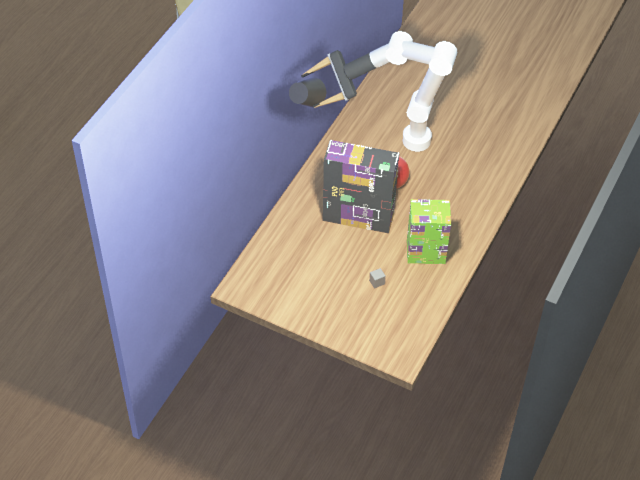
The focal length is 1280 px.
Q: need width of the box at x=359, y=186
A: About 0.17 metres.
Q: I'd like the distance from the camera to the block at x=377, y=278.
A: About 2.88 metres.
